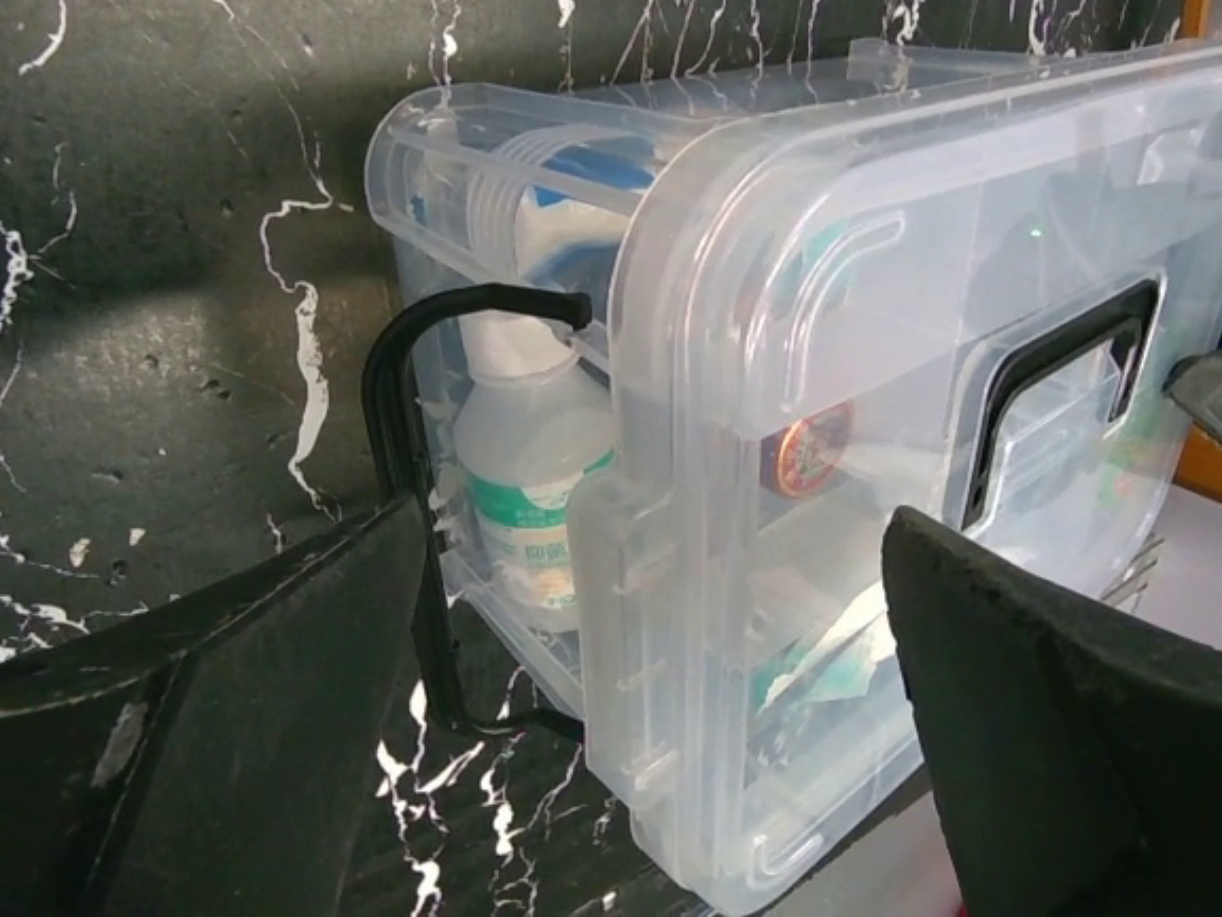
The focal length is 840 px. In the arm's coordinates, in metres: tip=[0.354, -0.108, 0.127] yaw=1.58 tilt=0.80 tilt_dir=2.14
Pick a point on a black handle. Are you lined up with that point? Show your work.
Black handle: pixel (397, 434)
Going straight down, the gripper lands at: (647, 519)
Gap right in the image ≈ -0.025 m
Gap up in the image ≈ 0.008 m
Image right, in the arm's axes = (cos(yaw), sin(yaw)) = (cos(1.58), sin(1.58)) = (-0.009, 1.000)
Image up, in the arm's axes = (-sin(yaw), cos(yaw)) = (-1.000, -0.009)
Move = gap right * image right + gap up * image up = -0.025 * (-0.009, 1.000) + 0.008 * (-1.000, -0.009) = (-0.008, -0.025) m
Goal = tip + move = (0.354, -0.108) + (-0.008, -0.025) = (0.346, -0.133) m
Distance to move = sqrt((-0.008)^2 + (-0.025)^2) = 0.026 m
Lined up (within 0.02 m)? 0.026 >= 0.02, so no
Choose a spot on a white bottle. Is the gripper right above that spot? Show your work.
White bottle: pixel (533, 427)
Going straight down, the gripper lands at: (647, 519)
Gap right in the image ≈ 0.016 m, ignoring height (the point only appears left of the landing spot because of the viewpoint)
Gap up in the image ≈ -0.012 m, ignoring height (the point only appears above the landing spot because of the viewpoint)
Image right, in the arm's axes = (cos(yaw), sin(yaw)) = (cos(1.58), sin(1.58)) = (-0.009, 1.000)
Image up, in the arm's axes = (-sin(yaw), cos(yaw)) = (-1.000, -0.009)
Move = gap right * image right + gap up * image up = 0.016 * (-0.009, 1.000) + (-0.012) * (-1.000, -0.009) = (0.012, 0.016) m
Goal = tip + move = (0.354, -0.108) + (0.012, 0.016) = (0.366, -0.092) m
Distance to move = sqrt(0.012^2 + 0.016^2) = 0.02000 m
Lined up (within 0.02 m)? 0.02000 >= 0.02, so no
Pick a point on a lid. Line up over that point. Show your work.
Lid: pixel (505, 344)
Going straight down, the gripper lands at: (647, 519)
Gap right in the image ≈ 0.011 m, ignoring height (the point only appears left of the landing spot because of the viewpoint)
Gap up in the image ≈ 0.010 m
Image right, in the arm's axes = (cos(yaw), sin(yaw)) = (cos(1.58), sin(1.58)) = (-0.009, 1.000)
Image up, in the arm's axes = (-sin(yaw), cos(yaw)) = (-1.000, -0.009)
Move = gap right * image right + gap up * image up = 0.011 * (-0.009, 1.000) + 0.010 * (-1.000, -0.009) = (-0.010, 0.011) m
Goal = tip + move = (0.354, -0.108) + (-0.010, 0.011) = (0.344, -0.097) m
Distance to move = sqrt((-0.010)^2 + 0.011^2) = 0.015 m
Lined up before moving (within 0.02 m)? 0.015 < 0.02, so yes
